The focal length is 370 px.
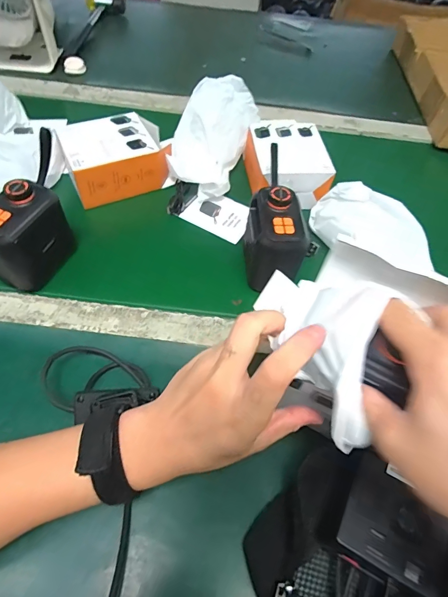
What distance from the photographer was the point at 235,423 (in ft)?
0.72

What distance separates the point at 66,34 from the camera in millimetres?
868

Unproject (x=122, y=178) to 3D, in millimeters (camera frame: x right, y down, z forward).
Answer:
(-135, -159, 486)

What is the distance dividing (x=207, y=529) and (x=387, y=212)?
389 millimetres

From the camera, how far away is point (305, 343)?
8.07 inches

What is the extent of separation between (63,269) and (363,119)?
58.2cm

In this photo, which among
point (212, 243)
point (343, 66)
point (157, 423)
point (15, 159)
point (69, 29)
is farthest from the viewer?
point (69, 29)

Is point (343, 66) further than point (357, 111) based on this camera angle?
Yes

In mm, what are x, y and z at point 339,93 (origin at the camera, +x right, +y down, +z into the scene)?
(230, -410, 731)

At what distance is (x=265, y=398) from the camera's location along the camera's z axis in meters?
0.21

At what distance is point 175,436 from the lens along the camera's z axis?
240 mm

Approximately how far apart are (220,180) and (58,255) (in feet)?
0.74

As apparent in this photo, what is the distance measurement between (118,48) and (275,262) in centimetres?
79.2

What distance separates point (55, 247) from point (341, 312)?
328 millimetres

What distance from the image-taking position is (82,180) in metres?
0.46

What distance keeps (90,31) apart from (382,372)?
0.91 m

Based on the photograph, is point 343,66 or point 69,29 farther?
point 69,29

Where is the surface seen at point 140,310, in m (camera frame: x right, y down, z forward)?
(-0.094, 0.014, 0.408)

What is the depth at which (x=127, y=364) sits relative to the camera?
36.0cm

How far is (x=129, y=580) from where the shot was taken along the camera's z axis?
0.28m

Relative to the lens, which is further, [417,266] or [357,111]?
[357,111]

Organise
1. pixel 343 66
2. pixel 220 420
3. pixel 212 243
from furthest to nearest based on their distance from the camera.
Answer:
pixel 343 66, pixel 212 243, pixel 220 420

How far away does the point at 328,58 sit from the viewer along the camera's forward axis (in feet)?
2.59
